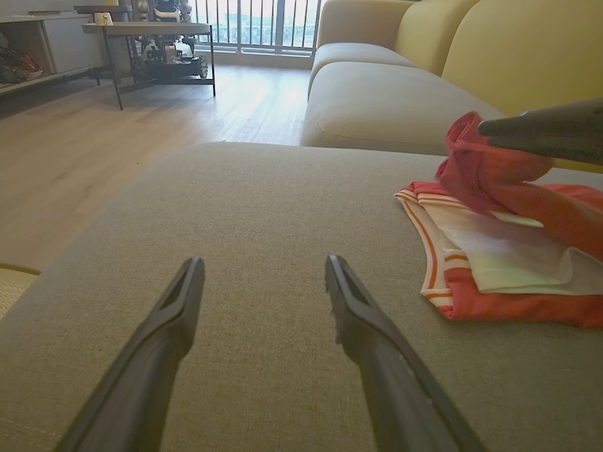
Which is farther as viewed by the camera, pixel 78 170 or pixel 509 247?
pixel 78 170

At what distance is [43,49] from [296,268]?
256.5 cm

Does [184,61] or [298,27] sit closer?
[184,61]

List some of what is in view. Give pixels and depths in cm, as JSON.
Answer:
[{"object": "garment", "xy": [551, 207], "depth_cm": 25.3}]

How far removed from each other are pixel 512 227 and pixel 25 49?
109.03 inches

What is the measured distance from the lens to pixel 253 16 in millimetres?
3541

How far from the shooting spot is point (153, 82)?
7.558 feet

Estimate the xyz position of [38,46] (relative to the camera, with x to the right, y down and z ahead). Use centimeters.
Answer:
(-170.9, -118.3, 178.7)

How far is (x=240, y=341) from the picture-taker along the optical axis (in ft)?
0.674

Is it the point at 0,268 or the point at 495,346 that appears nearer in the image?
the point at 495,346

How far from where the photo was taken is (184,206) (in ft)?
1.074

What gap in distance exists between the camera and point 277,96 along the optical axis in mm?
2451

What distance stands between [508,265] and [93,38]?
3016 mm

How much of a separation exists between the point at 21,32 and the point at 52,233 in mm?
1883

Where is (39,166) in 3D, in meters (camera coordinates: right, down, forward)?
(-1.106, -0.257, 1.163)

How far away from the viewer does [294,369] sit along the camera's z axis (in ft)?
0.648

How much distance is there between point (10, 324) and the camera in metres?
0.203

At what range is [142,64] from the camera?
2473 mm
